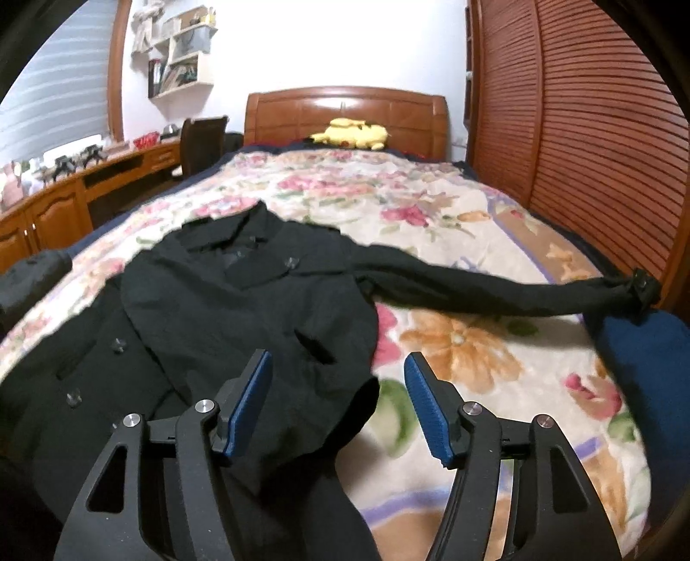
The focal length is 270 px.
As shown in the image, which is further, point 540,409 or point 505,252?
point 505,252

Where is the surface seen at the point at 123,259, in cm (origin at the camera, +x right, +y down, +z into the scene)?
(-48.1, -6.0, 45.2)

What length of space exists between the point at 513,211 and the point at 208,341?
0.714m

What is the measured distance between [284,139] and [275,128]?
0.116 metres

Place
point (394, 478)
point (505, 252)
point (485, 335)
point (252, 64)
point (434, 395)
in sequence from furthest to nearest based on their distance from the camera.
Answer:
point (252, 64) > point (505, 252) > point (485, 335) > point (394, 478) > point (434, 395)

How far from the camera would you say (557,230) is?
489 millimetres

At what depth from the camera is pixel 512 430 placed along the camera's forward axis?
6.2 cm

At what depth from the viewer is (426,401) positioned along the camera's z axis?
0.274ft

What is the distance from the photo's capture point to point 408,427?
195mm

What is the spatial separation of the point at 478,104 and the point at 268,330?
1.660m

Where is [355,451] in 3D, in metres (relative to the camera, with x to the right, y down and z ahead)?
(0.014, 0.129, 0.179)

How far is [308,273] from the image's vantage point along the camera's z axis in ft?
1.247

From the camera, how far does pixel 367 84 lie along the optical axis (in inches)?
58.80

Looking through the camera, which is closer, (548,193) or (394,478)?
(394,478)

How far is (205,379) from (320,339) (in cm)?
12.1

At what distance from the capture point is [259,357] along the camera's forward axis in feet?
0.345

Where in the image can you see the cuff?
(643,287)

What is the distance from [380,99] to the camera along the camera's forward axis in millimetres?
1498
